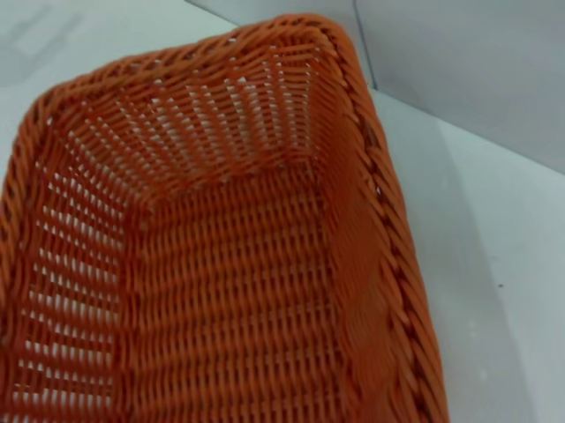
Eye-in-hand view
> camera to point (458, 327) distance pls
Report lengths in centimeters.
28.2 cm
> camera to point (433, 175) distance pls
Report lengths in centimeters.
33.1 cm
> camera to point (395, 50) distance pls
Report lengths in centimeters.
31.7 cm
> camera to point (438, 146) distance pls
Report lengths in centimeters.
33.8 cm
